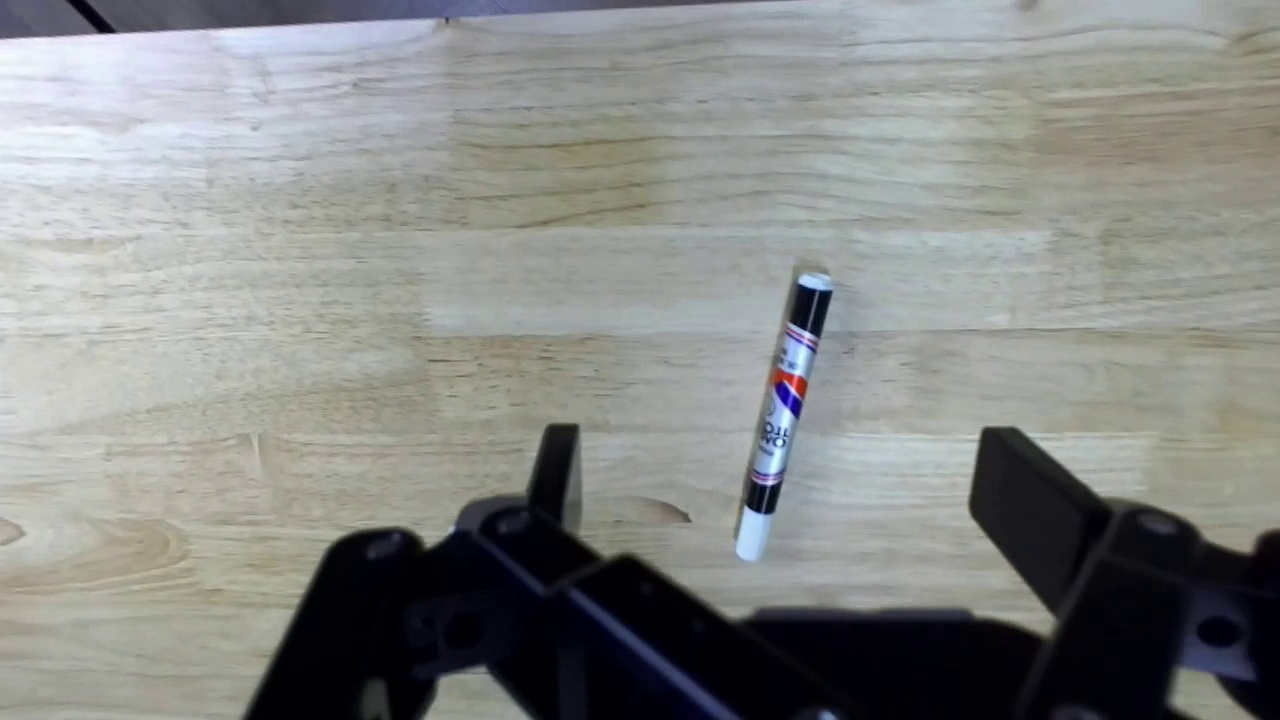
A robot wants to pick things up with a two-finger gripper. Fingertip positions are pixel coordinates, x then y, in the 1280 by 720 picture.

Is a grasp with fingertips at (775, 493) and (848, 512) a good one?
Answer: No

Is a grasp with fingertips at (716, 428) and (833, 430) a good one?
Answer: Yes

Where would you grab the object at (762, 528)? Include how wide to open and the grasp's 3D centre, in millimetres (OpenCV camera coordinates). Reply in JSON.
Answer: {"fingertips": [[738, 414], [816, 428]], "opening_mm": 37, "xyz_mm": [64, 27, 349]}

